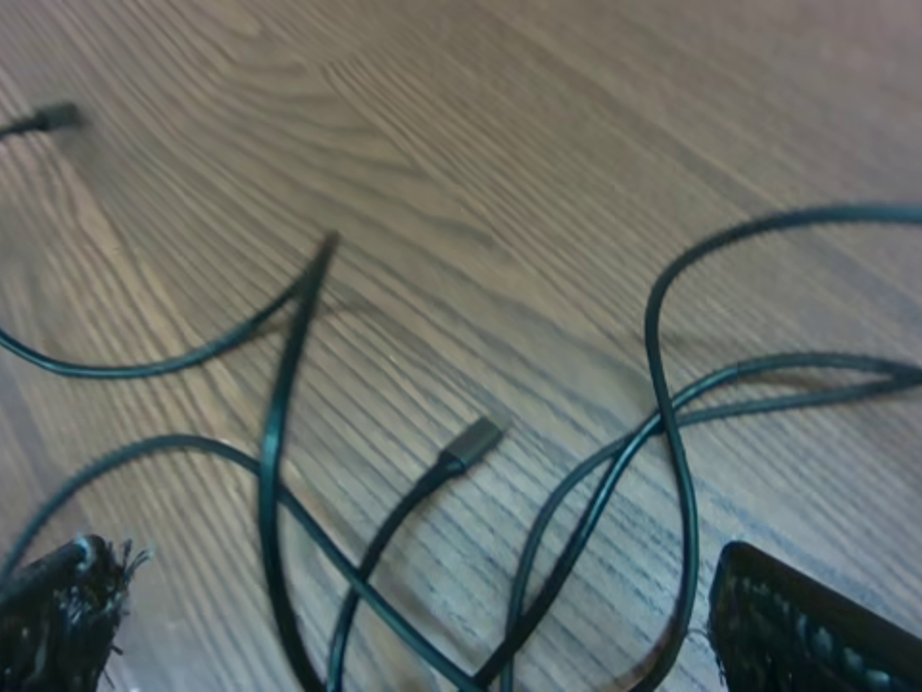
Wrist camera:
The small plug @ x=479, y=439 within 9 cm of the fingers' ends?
No

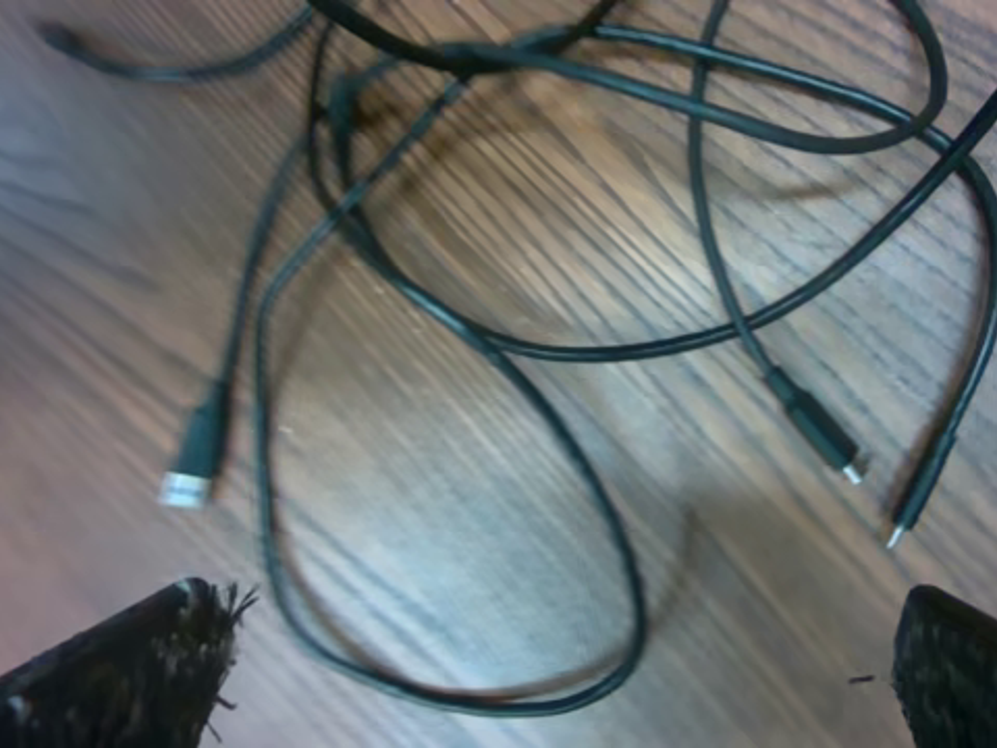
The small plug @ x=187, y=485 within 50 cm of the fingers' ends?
Yes

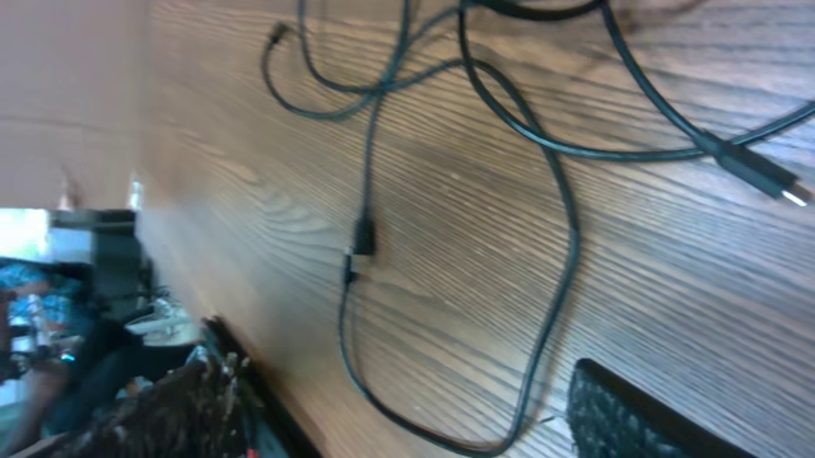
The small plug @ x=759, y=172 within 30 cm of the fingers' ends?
Yes

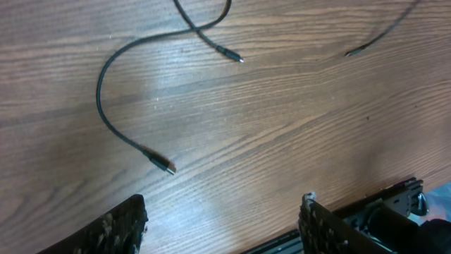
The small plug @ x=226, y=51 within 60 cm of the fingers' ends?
Yes

